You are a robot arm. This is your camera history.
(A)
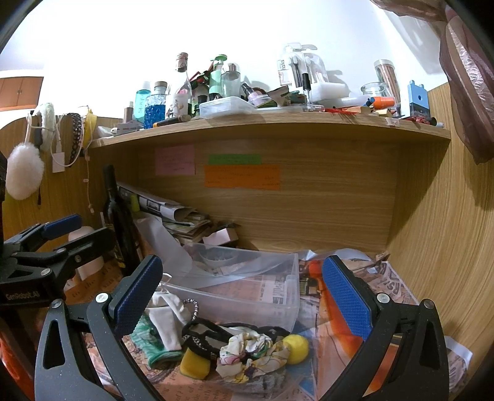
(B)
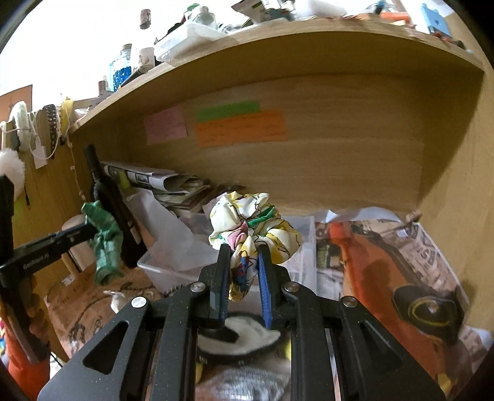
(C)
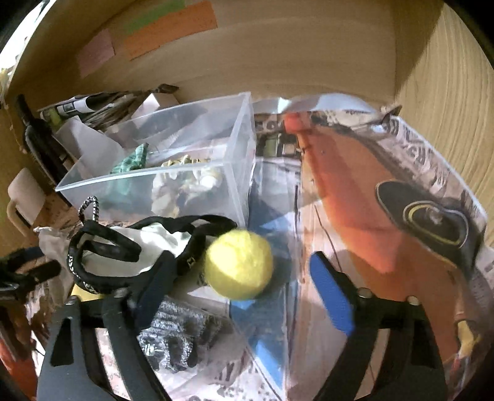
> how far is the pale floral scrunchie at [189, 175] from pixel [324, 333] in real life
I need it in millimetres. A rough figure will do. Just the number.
139
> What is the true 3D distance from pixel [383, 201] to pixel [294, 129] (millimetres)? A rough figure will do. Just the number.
188
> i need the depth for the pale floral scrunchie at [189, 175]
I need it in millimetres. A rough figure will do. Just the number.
129
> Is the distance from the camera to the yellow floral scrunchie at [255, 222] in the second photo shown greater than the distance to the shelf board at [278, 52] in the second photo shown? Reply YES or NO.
NO
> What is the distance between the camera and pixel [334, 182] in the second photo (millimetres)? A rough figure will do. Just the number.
369
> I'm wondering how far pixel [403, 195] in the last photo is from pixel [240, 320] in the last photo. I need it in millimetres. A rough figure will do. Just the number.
205
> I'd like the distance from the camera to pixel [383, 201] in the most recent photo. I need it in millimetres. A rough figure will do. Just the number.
157
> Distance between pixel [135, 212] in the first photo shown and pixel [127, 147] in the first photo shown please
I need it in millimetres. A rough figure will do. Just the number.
211
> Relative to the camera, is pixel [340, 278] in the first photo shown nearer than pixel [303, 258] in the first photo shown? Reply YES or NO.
YES
